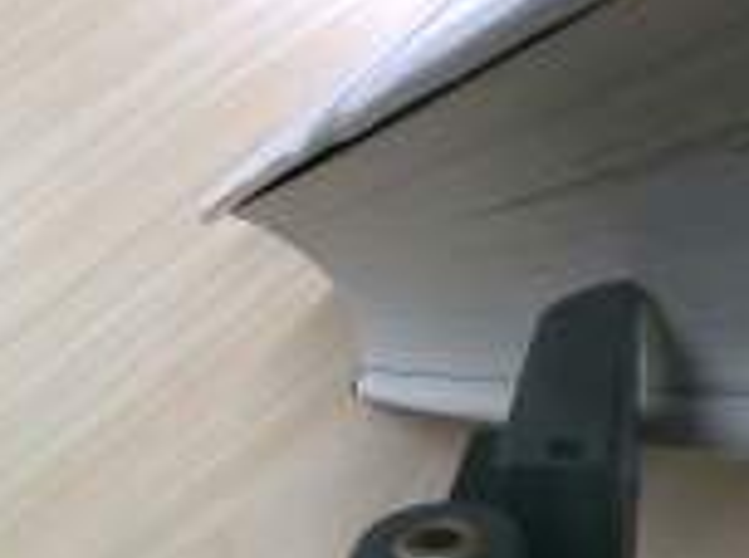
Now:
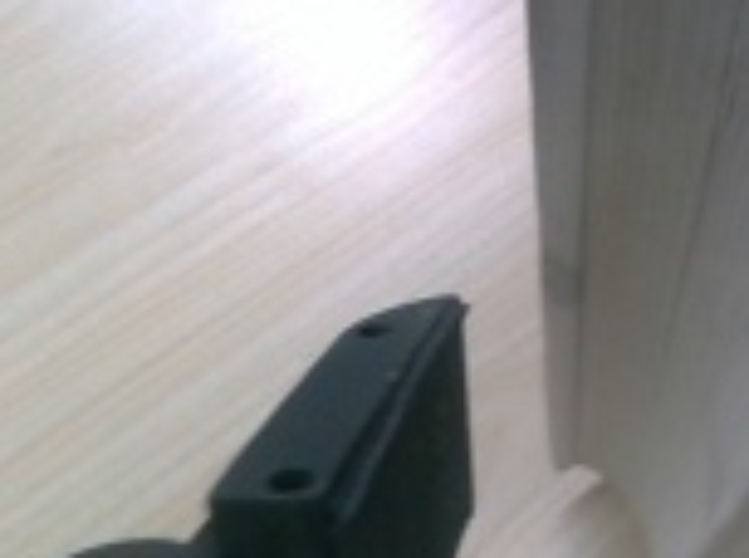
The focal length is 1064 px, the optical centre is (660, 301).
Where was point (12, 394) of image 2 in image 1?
[102, 194]
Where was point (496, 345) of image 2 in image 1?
hidden
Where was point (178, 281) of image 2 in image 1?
[262, 76]
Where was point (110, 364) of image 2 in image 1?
[197, 161]
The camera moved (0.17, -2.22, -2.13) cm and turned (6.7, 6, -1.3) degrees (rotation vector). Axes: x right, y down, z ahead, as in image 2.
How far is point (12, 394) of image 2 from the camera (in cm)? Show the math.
In image 1: (102, 194)
Lens distortion: small
Corrected for the turn = (102, 194) rotated by (-6.7, -6, 1.3) degrees = (-44, 301)
Shift in y = 301 - 394 = -93 px
Pixels from centre = 301 - 301 = 0 px
Depth = (focal length · move down - pixels from centre · move ahead) / shift = (1064 · (-2.22) - 0 · (-2.13)) / (-93) = (-2362.08 - 0) / (-93) = -2362.08 / (-93) = 25.4 cm
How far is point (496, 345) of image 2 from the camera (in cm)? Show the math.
In image 1: hidden, so can't triangulate
Estimated depth ≈ 24.8 cm
